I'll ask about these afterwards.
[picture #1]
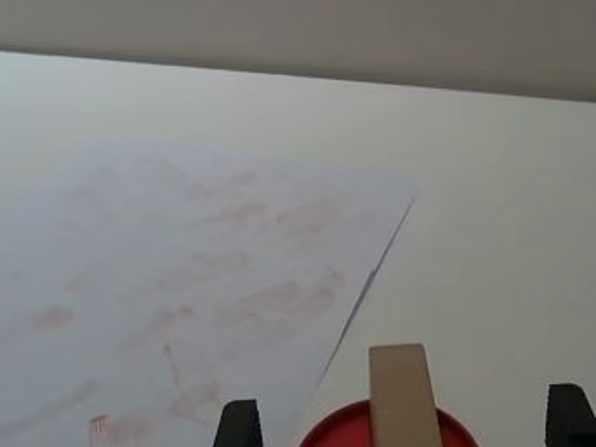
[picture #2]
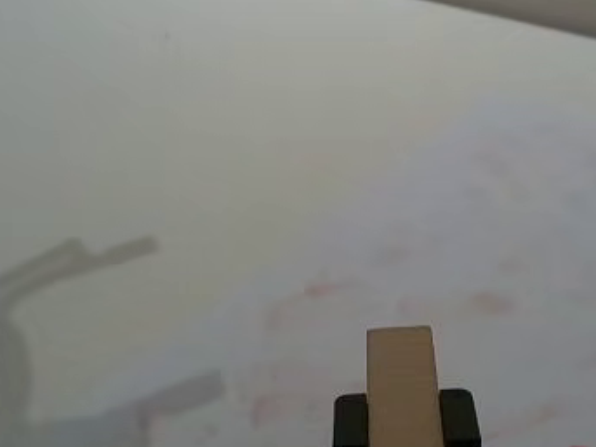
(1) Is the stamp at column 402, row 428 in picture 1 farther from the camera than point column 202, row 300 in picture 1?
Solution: no
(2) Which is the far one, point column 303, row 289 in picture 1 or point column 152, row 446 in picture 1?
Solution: point column 303, row 289 in picture 1
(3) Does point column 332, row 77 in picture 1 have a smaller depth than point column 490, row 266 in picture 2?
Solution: no
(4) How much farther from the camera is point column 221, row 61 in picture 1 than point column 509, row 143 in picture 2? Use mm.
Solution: 177 mm
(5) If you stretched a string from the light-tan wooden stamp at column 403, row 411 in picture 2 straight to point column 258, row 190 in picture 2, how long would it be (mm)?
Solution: approximately 171 mm
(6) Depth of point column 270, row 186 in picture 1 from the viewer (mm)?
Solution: approximately 374 mm
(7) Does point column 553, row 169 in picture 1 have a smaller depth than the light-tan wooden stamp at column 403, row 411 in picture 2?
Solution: no
